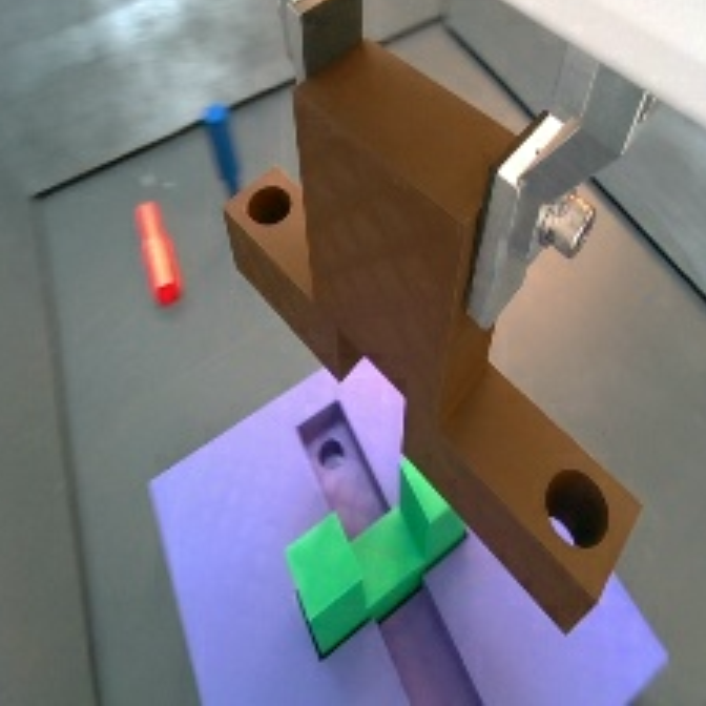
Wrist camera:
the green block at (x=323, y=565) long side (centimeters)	6.1
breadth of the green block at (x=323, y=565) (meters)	0.030
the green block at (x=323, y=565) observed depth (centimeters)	24.7
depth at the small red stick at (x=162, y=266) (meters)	0.469
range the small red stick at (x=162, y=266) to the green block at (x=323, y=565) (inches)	12.2
